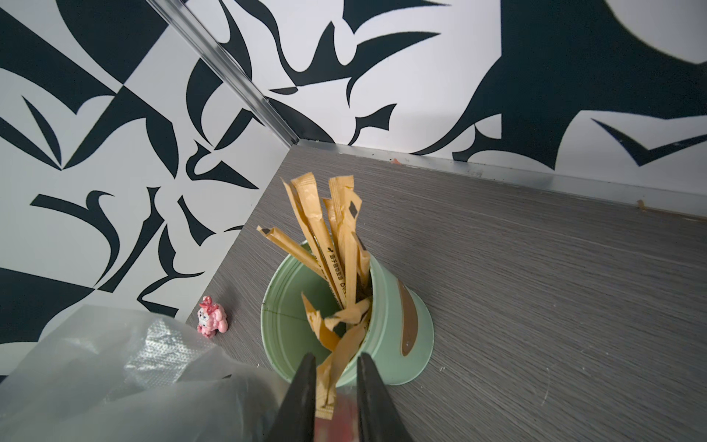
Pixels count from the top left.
Q: The gripper must shift which way to line up with the mint holder near [386, 306], left or right?
A: right
Q: Please estimate how far the mint holder near [386, 306] lies ahead of the gripper tips along its pointing axis. Answer in m. Number only.
A: 0.069
